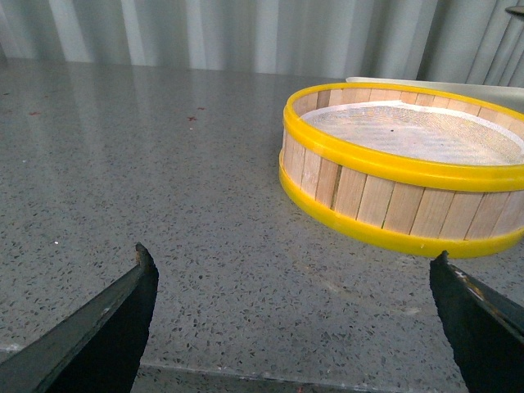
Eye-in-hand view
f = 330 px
the basket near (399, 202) lateral offset from jaws: Right by 3 inches
the basket depth estimate: 8 inches
